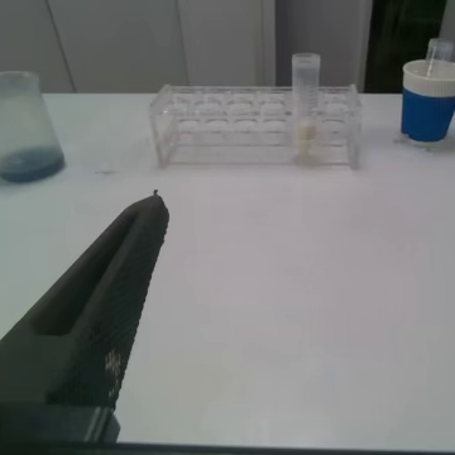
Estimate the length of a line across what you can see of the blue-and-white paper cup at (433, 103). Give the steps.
Real size ≈ 9.8 cm
Opposite edges: (432, 142), (436, 61)
Size in pixels = √((436 - 432)² + (142 - 61)²) = 81 px
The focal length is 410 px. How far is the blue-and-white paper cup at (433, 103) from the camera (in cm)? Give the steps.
Distance = focal length × real size / size in pixels = 410 × 9.8 / 81 = 49.6 cm
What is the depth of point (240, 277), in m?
0.346
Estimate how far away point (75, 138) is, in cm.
55.4
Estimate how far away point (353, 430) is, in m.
0.246
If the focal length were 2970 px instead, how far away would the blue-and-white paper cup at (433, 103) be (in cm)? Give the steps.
Distance = focal length × real size / size in pixels = 2970 × 9.8 / 81 = 359.3 cm
